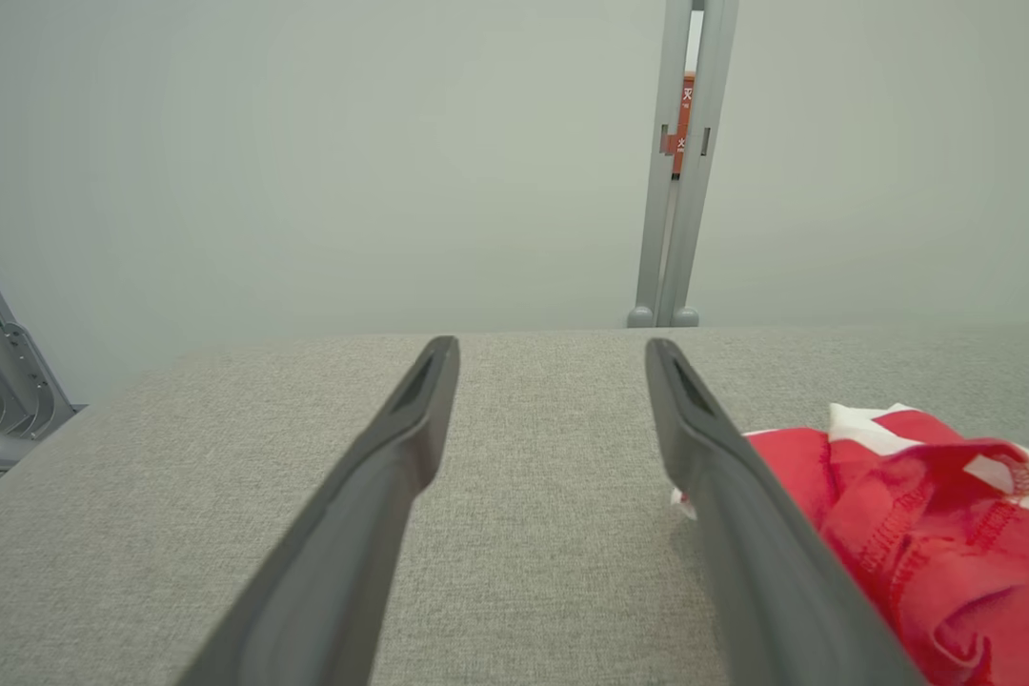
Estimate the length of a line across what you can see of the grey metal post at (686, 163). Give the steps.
Real size ≈ 8.2 cm
Endpoints: (650, 159), (711, 167)
Size in the image = √((711 - 650)² + (167 - 159)²) = 62 px
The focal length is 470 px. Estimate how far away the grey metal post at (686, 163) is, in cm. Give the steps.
Depth = focal length × real size / size in the image = 470 × 8.2 / 62 = 62.2 cm
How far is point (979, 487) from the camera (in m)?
0.161
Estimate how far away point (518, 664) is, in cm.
17.2
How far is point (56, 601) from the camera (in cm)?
19.3
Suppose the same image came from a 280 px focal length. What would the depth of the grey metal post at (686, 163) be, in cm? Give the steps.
Depth = focal length × real size / size in the image = 280 × 8.2 / 62 = 37.0 cm
